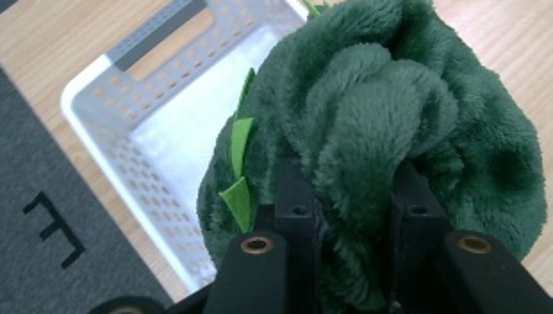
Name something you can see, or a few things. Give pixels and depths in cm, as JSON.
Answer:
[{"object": "white perforated basket", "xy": [116, 97], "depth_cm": 29.9}, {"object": "green plush toy", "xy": [389, 116], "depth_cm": 7.7}]

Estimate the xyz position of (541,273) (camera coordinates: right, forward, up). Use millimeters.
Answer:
(197, 272, -87)

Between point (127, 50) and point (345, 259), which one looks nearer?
point (345, 259)

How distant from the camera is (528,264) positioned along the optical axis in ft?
0.900

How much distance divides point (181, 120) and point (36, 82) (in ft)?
0.477

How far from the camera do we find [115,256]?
0.933 metres

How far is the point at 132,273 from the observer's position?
91.9 centimetres

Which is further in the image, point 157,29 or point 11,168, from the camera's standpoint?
point 11,168

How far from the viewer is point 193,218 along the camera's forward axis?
31.5 centimetres

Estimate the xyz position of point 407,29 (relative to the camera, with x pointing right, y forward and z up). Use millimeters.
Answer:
(32, 94, 31)

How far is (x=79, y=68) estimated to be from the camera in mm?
365

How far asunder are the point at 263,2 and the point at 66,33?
0.646 ft

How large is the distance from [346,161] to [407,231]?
0.061ft

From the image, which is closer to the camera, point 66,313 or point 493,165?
point 493,165

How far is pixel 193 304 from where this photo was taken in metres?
0.071

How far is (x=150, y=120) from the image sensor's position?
0.340 m

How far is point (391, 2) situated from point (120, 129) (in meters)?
0.279

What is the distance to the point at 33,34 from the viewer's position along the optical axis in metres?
0.380
